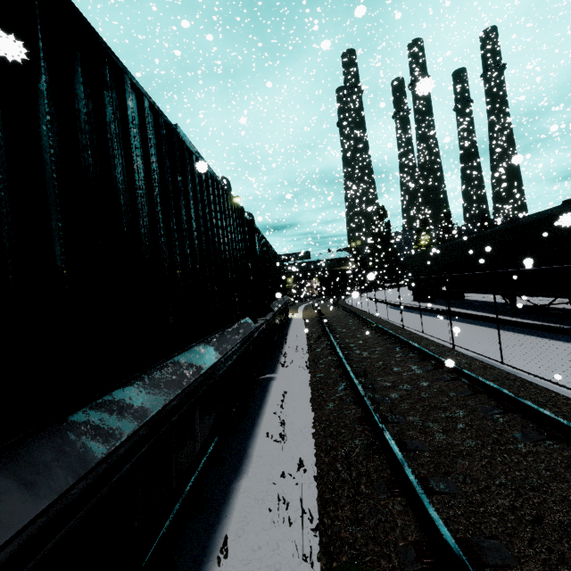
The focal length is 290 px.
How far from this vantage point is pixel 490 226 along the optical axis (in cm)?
7250

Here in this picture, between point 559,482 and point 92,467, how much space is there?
4.01 meters

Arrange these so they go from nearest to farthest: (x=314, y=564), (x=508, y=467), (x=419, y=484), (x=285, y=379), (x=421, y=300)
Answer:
(x=314, y=564), (x=419, y=484), (x=508, y=467), (x=285, y=379), (x=421, y=300)

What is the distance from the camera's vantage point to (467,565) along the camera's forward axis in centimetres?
189

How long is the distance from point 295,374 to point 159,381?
551 cm

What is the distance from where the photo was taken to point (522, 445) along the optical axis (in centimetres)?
340

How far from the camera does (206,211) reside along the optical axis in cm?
395

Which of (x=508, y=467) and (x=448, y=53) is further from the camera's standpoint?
(x=448, y=53)

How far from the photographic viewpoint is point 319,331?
13055 millimetres

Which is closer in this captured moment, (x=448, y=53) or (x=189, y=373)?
(x=189, y=373)

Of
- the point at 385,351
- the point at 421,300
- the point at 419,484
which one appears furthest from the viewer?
the point at 421,300

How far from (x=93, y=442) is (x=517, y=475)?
3850mm

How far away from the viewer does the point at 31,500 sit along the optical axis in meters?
1.04

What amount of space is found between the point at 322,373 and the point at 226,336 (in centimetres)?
393

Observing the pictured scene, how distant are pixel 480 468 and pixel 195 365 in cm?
323

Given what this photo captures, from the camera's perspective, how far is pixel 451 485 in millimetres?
2883

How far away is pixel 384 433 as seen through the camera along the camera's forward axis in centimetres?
360

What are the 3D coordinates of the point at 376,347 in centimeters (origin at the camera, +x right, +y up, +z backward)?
(285, -195, -898)

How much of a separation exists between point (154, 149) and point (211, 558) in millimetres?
3605

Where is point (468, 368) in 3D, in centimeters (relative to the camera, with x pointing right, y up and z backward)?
(395, -180, -615)

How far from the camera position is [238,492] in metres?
3.06

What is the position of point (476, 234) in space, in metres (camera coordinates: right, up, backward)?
(8.76, 2.35, -13.06)

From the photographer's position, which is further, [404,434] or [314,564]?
[404,434]
